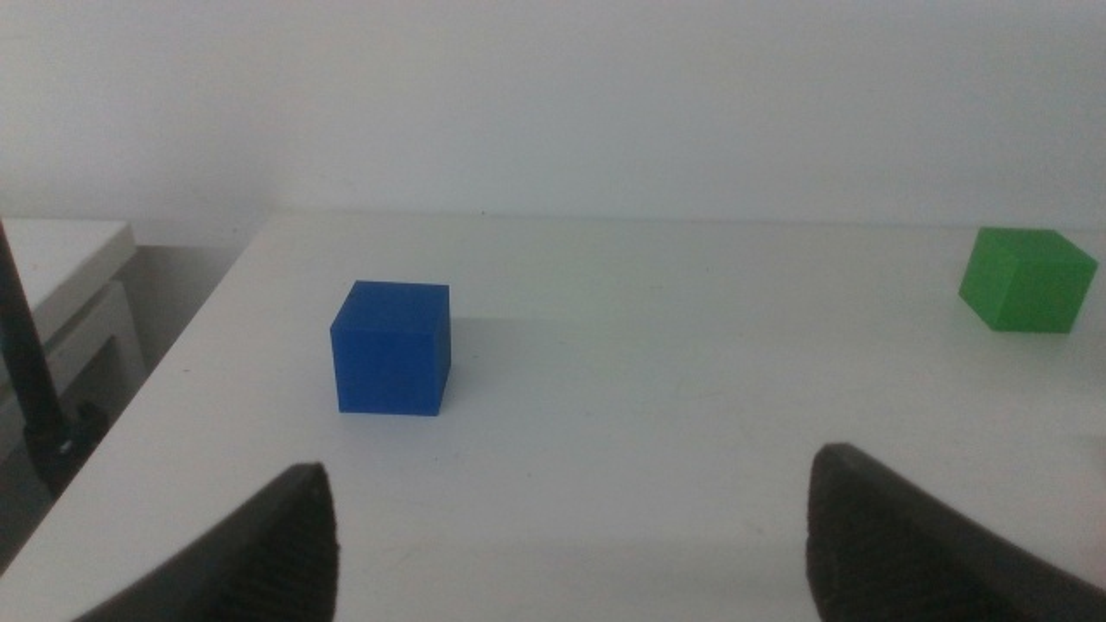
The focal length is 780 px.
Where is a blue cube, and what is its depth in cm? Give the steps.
Location: (389, 329)
Edges: (390, 284), (390, 412)
Apparent span = 412 - 284 = 128 px
True span ~ 6.8 cm
Distance from the camera = focal length * true span / apparent span = 780 * 6.8 / 128 = 41.4 cm
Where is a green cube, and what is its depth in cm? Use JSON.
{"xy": [1030, 270], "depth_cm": 47.7}
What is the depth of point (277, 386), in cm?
43.8
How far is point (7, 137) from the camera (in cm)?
62.5
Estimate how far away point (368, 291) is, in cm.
41.5
